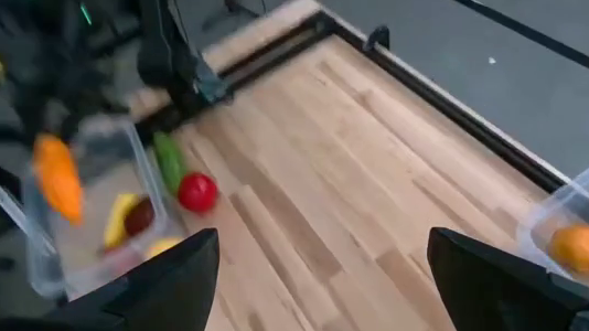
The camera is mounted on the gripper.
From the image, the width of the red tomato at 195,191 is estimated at 0.065 m.
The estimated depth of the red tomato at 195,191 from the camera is 0.603 m.
